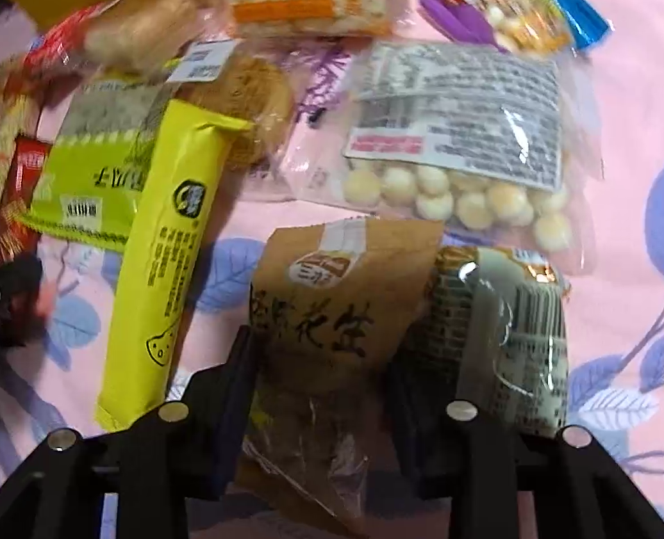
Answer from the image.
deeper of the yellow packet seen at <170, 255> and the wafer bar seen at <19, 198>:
wafer bar
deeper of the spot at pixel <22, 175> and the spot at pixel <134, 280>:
spot at pixel <22, 175>
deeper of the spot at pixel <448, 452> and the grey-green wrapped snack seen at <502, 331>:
grey-green wrapped snack seen at <502, 331>
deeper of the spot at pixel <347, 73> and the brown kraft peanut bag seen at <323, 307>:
spot at pixel <347, 73>
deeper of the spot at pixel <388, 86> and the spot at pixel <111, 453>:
spot at pixel <388, 86>
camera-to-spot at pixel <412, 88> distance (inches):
5.0
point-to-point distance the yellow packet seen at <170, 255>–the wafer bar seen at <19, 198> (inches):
4.9
